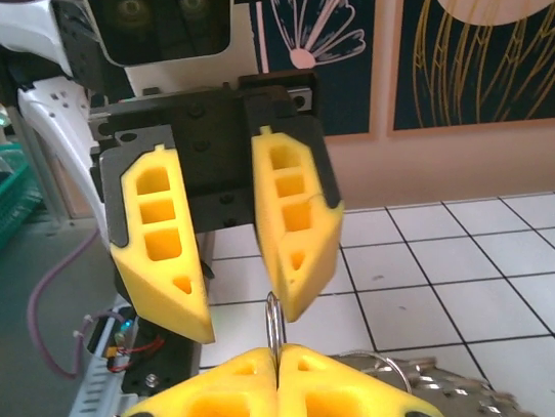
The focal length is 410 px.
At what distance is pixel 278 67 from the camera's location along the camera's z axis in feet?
2.175

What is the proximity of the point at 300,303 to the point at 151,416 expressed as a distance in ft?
0.217

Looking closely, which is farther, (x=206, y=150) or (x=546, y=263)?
(x=546, y=263)

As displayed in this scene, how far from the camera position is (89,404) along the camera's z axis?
0.411 m

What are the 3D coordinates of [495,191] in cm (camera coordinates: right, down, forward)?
(42.4, -3.4, 79.5)

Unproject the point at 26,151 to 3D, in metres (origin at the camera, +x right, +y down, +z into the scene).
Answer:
(-0.426, -0.097, 0.673)

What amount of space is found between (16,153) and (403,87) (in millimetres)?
742

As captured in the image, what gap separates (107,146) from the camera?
16.1 cm

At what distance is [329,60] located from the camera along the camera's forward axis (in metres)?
0.663

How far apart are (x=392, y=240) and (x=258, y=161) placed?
0.529m

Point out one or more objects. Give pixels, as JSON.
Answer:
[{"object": "thin wire ring", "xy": [273, 329]}]

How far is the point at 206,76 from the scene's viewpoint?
0.174 m

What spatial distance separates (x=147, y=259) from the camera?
0.392 ft

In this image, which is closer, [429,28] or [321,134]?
[321,134]

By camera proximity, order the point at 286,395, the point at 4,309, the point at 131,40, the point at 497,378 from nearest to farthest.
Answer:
the point at 286,395
the point at 131,40
the point at 497,378
the point at 4,309

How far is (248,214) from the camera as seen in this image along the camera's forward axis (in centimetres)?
19.3

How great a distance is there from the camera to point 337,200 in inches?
5.34

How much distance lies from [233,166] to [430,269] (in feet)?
1.520
